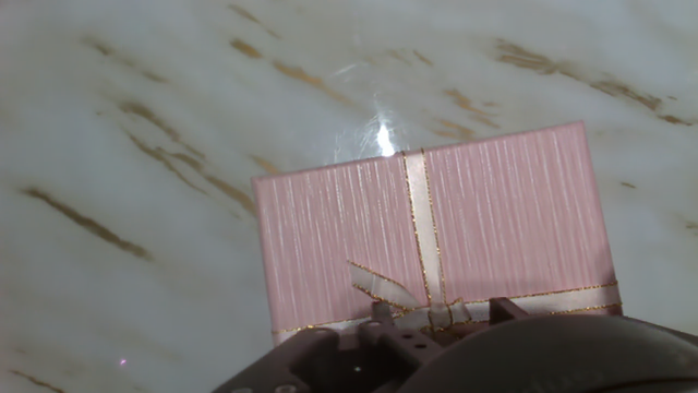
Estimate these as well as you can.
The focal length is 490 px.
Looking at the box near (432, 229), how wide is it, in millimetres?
around 78mm
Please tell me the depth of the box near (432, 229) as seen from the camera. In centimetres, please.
around 21.6cm
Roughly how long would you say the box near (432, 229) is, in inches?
around 5.8in
